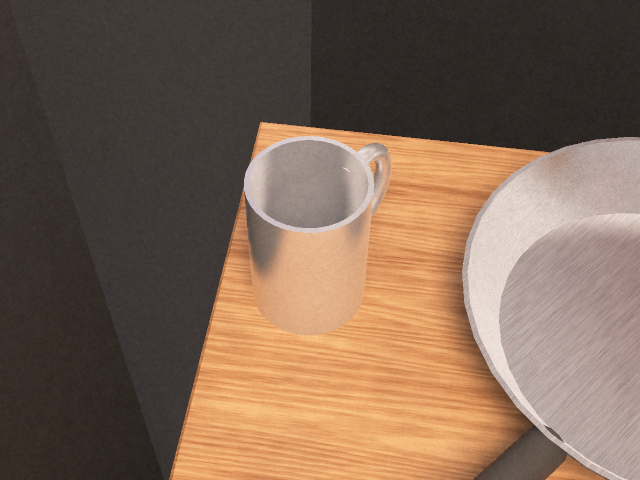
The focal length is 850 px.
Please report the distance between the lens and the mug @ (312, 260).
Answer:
Maybe 16.9 in.
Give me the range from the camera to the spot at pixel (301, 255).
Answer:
16.8 in from the camera.
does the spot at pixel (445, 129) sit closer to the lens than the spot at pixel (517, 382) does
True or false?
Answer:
False.
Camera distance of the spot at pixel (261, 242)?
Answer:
Approximately 17.1 in.
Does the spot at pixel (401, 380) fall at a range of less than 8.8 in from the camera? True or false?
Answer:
False.
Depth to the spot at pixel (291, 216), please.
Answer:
Maybe 19.6 in.
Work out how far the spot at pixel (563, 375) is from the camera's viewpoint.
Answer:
18.4 in.
